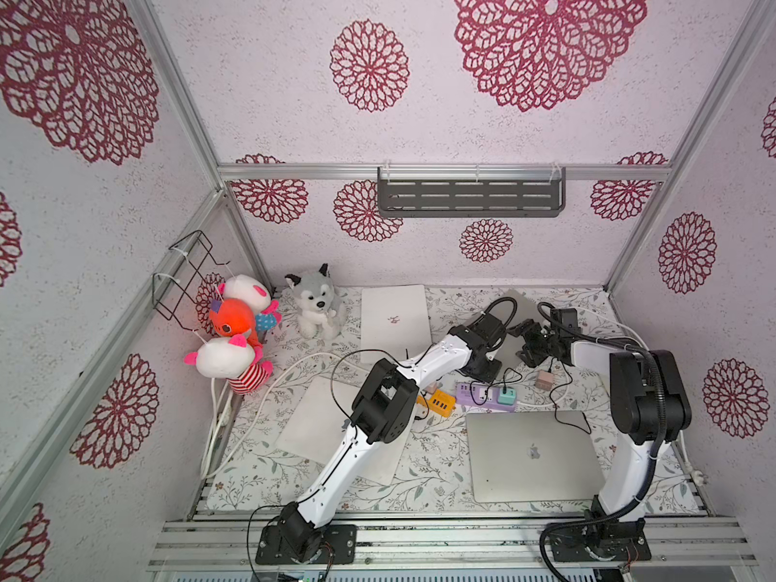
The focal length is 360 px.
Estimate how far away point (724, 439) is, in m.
0.81
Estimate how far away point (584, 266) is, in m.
1.23
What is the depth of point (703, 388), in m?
0.88
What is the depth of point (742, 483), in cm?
77.4
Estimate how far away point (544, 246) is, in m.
1.16
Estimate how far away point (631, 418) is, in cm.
54.1
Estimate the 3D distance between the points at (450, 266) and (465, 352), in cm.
55.0
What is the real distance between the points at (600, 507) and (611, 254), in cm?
81.2
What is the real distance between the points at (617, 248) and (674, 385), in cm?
73.3
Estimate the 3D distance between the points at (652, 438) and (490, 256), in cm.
76.1
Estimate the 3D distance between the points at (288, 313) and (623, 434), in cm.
99.0
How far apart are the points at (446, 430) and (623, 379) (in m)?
0.48
